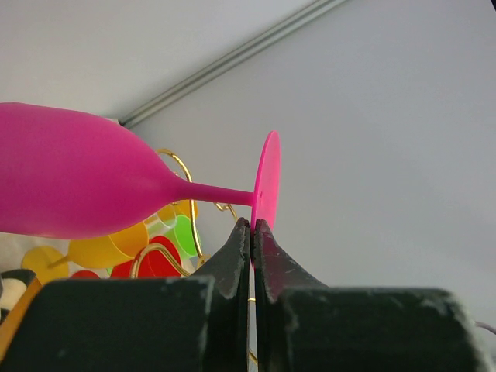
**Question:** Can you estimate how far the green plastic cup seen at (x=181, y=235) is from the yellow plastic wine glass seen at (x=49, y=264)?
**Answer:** 0.210 m

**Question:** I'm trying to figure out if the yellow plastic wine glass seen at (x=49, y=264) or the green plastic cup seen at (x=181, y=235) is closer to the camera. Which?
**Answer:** The yellow plastic wine glass

